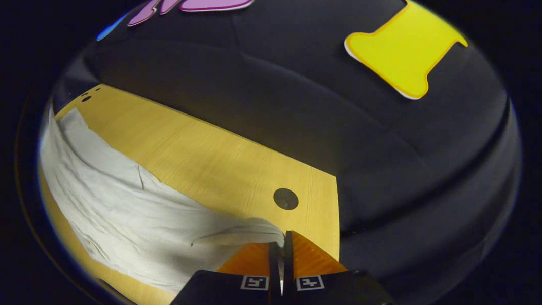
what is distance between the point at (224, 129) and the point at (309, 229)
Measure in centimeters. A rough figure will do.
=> 33 centimeters
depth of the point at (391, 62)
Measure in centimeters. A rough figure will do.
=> 16 centimeters
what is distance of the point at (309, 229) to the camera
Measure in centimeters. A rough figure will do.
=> 27 centimeters
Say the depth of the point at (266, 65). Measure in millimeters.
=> 232 millimeters
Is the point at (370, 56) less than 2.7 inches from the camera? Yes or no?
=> no
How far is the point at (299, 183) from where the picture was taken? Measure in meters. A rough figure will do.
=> 0.36 meters
